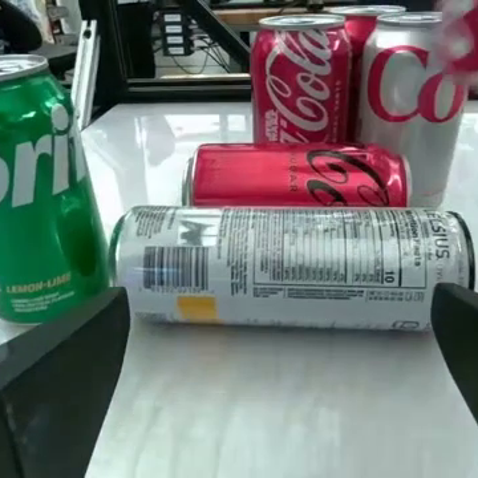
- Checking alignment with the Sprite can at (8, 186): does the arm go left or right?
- left
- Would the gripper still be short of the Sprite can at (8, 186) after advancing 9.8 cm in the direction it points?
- no
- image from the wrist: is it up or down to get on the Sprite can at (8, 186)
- up
